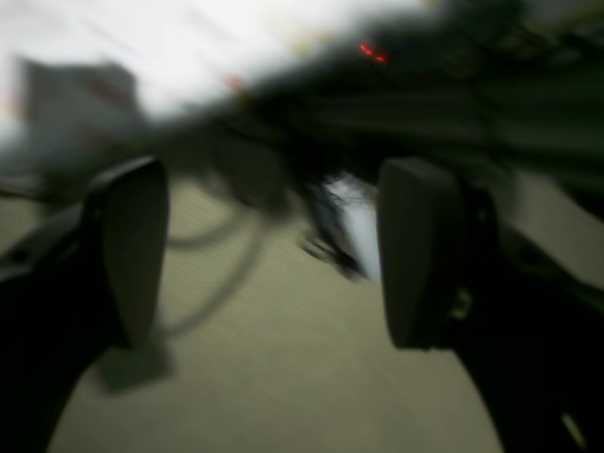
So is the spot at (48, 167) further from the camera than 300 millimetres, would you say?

No.

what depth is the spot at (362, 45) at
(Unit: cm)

The depth is 17.5 centimetres.

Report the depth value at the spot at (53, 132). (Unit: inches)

Close to 6.4 inches.

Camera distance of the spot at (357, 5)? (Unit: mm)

The spot at (357, 5) sits about 170 millimetres away.

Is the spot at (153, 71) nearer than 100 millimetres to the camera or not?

No.

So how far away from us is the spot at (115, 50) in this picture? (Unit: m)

Close to 0.160 metres.

